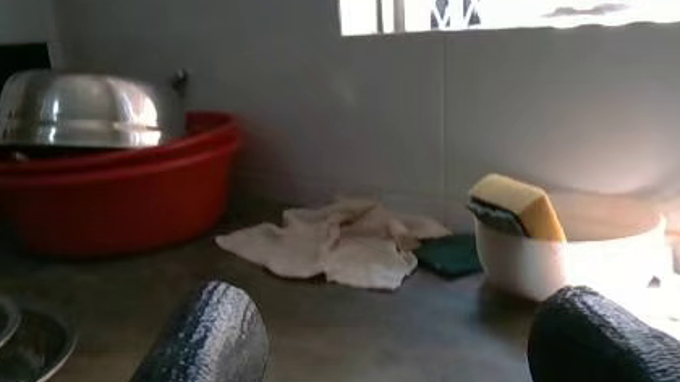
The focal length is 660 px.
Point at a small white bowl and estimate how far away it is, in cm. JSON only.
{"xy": [616, 250], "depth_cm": 43.3}
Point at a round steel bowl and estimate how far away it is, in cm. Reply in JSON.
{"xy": [46, 107], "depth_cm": 64.4}
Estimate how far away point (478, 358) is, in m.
0.406
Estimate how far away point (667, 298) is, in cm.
44.7
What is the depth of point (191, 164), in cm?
63.8
